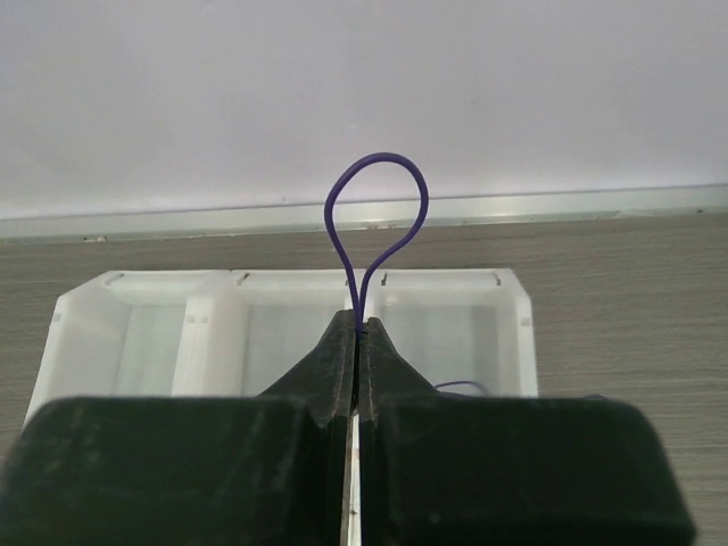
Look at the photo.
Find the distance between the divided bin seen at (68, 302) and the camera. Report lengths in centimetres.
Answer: The depth is 35.0 centimetres.
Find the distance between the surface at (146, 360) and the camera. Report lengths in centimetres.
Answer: The depth is 40.3 centimetres.
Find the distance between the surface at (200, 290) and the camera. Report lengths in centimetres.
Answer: The depth is 34.8 centimetres.
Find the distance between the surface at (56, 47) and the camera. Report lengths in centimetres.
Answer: The depth is 27.7 centimetres.
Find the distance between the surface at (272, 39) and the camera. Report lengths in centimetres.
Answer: The depth is 27.2 centimetres.
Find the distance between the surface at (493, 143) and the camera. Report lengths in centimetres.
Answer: The depth is 37.1 centimetres.
